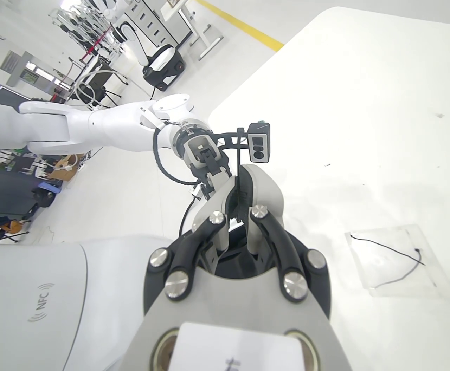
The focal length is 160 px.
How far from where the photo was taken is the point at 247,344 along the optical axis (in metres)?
0.046

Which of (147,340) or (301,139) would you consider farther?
(301,139)

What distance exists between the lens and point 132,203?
1950mm

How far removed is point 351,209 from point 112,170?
126.82 inches

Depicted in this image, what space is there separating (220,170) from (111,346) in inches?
11.58

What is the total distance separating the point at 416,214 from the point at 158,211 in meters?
1.835

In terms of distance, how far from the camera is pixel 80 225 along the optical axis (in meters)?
2.463

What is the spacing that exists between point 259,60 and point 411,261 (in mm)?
1973

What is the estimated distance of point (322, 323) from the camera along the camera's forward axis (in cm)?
5.2

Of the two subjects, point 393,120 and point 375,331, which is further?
point 393,120

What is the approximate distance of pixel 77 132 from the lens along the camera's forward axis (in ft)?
1.137

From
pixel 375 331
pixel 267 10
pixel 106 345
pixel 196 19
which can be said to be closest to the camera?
pixel 106 345

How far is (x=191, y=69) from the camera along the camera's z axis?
7.908ft

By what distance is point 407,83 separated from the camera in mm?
342

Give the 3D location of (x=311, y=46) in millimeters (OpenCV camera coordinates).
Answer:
(239, -420, 517)

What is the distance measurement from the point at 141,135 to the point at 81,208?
346.2 centimetres

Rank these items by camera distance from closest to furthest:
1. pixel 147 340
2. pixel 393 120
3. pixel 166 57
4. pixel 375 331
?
1. pixel 147 340
2. pixel 375 331
3. pixel 393 120
4. pixel 166 57

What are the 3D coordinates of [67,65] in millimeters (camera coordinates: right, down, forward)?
(-4416, -2775, 4021)

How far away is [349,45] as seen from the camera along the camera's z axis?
0.448m

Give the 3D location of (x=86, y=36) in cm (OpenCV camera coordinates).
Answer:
(-373.1, -336.0, 381.8)

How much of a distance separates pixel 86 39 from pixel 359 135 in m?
6.230

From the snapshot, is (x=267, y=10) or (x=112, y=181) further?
(x=112, y=181)

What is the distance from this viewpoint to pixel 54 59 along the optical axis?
3905 mm
